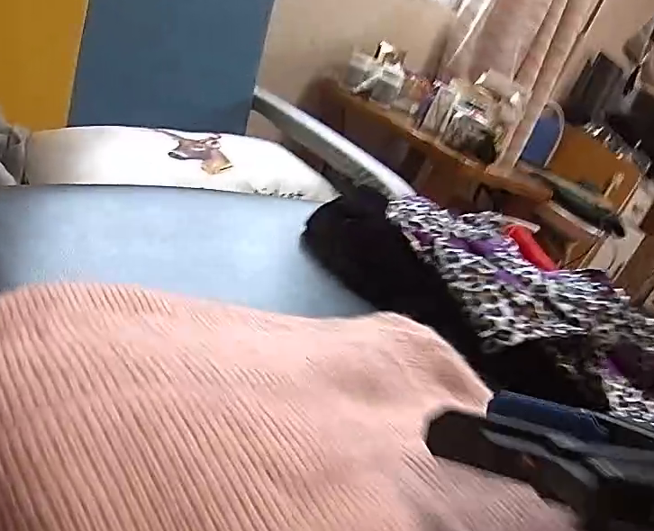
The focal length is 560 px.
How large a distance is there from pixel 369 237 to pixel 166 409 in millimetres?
382

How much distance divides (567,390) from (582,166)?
1.93 meters

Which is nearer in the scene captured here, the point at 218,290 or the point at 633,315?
the point at 218,290

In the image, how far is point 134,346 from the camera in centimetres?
18.4

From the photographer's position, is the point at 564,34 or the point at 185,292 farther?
the point at 564,34

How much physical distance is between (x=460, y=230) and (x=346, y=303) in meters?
0.19

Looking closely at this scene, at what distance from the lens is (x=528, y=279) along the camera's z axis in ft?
1.68

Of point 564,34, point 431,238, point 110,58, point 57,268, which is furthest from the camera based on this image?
point 564,34

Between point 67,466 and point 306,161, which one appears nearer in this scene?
point 67,466

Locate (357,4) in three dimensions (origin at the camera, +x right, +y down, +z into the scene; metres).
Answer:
(0.099, -0.777, 1.506)

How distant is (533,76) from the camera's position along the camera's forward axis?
167.5cm

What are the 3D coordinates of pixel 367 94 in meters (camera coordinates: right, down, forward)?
(0.119, -0.491, 1.534)

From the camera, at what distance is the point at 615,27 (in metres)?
1.96

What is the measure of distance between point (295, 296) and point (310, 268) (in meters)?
0.06

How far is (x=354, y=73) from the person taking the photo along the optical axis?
153.1 cm

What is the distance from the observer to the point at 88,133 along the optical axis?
0.81m

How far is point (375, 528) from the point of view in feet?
0.53

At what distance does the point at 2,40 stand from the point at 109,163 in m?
0.32

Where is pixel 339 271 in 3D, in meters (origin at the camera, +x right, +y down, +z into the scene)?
(0.011, 0.005, 0.493)

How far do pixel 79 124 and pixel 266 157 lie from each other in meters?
0.33

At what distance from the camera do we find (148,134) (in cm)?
86.4

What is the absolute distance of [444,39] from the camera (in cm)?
174.3

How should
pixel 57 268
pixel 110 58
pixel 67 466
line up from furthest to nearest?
pixel 110 58 > pixel 57 268 > pixel 67 466
